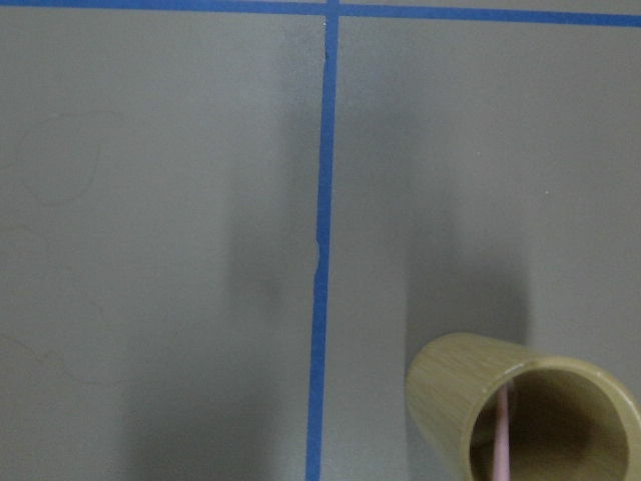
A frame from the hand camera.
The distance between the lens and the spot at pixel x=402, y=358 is 32.1 centimetres.
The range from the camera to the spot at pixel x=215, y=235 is 33.3 centimetres.
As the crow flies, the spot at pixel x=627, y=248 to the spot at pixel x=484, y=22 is 19.9 centimetres.
